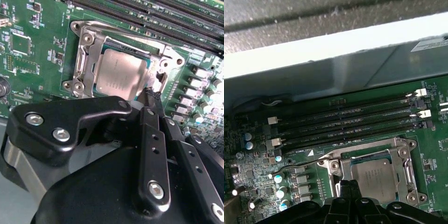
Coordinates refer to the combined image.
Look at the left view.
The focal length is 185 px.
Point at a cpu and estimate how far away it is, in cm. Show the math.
Location: (119, 71)
Edges: (98, 69), (144, 81)
Size in pixels = sqrt((144 - 98)**2 + (81 - 69)**2) = 48 px
Actual size ~ 4.2 cm
Depth = focal length * actual size / size in pixels = 185 * 4.2 / 48 = 16.2 cm
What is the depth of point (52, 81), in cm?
18.0
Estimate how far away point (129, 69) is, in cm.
16.4
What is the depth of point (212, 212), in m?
0.062
